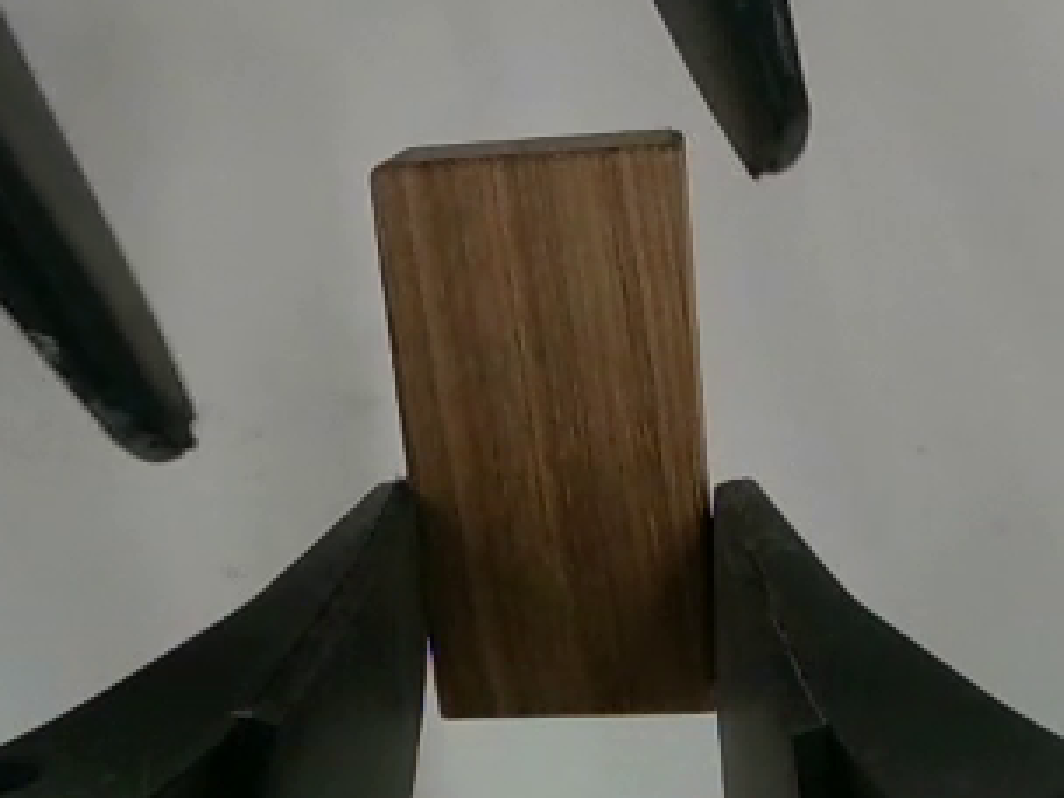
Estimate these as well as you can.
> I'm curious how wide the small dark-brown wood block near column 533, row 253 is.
3.0cm.
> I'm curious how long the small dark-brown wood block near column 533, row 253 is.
6.1cm.
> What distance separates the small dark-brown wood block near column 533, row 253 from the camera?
13.6cm.
